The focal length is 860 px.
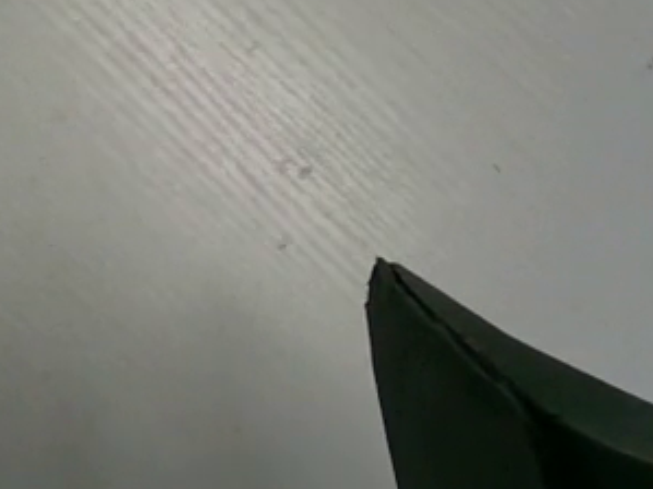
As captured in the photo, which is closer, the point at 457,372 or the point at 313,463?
the point at 457,372

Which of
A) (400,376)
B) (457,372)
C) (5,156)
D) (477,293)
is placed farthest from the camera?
(477,293)

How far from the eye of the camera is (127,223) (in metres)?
0.251

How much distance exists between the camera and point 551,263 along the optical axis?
27.1cm

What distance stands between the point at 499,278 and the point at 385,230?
37 millimetres

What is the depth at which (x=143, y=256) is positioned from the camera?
25.2cm

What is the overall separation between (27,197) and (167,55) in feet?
0.198

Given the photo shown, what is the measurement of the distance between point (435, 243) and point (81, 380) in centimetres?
11.3

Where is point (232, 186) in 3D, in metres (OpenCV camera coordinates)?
(-0.028, -0.017, 0.256)

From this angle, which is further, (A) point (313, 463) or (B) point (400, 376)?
(A) point (313, 463)

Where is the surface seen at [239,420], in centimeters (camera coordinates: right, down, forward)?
(-2.6, 5.2, 25.6)

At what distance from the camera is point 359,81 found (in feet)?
0.860

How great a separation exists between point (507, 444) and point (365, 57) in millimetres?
188

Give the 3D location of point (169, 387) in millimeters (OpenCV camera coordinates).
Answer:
(-47, 42, 253)

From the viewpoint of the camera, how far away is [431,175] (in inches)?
10.46

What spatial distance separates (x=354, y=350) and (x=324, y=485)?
0.133 ft

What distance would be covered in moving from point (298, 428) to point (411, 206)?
0.244ft

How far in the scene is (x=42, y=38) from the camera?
9.73 inches

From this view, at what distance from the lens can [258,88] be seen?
0.845ft

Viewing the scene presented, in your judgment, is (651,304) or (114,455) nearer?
(114,455)

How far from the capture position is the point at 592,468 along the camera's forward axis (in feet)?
0.244

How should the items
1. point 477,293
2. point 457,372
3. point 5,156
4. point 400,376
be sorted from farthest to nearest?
point 477,293 > point 5,156 > point 400,376 > point 457,372

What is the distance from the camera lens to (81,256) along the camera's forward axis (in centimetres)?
24.9
